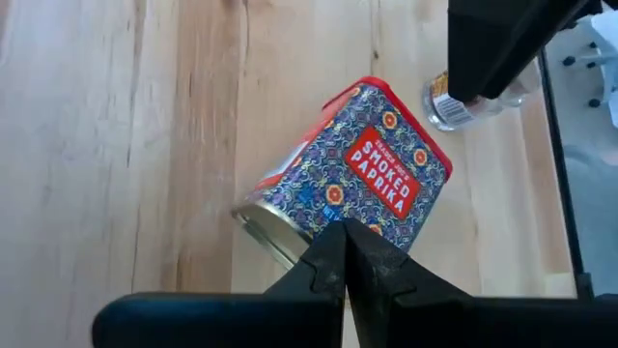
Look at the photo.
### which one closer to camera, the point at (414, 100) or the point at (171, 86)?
The point at (171, 86).

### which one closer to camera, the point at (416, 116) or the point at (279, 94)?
The point at (279, 94).

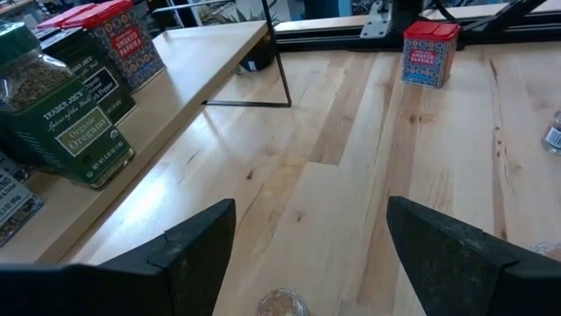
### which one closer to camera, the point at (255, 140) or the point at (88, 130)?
The point at (88, 130).

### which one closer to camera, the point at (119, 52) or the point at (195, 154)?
The point at (119, 52).

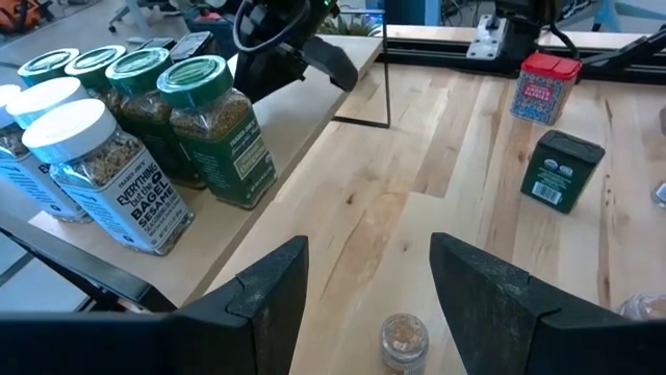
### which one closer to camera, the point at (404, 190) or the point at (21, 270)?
The point at (404, 190).

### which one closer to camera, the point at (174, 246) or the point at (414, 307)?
The point at (174, 246).

